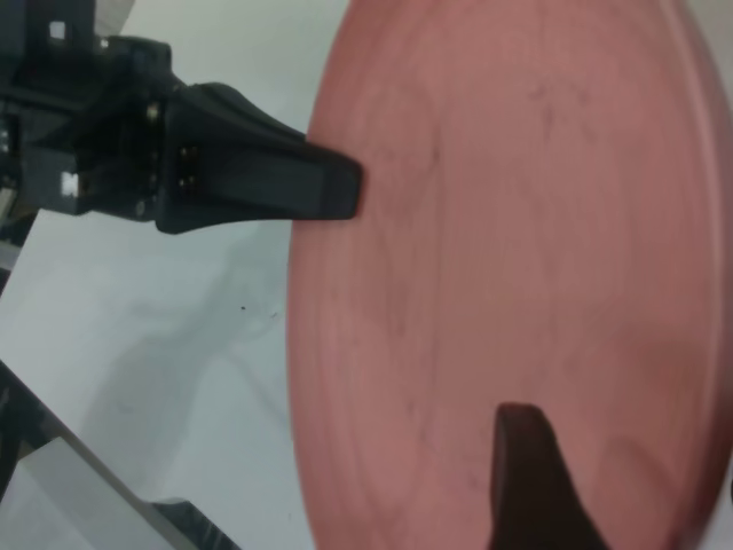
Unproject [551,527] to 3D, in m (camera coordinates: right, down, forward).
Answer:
(0.023, 0.030, 0.086)

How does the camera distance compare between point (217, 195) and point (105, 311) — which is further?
point (105, 311)

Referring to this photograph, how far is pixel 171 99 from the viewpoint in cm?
24.6

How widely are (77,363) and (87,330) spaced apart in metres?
0.031

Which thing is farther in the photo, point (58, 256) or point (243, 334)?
point (58, 256)

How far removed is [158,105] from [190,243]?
1.120 ft

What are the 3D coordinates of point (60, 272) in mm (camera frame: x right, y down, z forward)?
(-305, -9, 715)

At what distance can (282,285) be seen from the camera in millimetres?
491

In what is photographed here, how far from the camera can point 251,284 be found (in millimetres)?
513

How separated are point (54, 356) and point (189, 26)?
1.131 ft

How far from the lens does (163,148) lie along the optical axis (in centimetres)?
25.3

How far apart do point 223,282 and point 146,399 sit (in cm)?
11.2

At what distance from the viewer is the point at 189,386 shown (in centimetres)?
52.0

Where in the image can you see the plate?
(514,229)

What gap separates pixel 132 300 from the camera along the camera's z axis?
1.998 ft

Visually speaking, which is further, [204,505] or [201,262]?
[201,262]

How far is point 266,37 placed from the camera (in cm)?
60.1

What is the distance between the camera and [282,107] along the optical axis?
1.801 feet
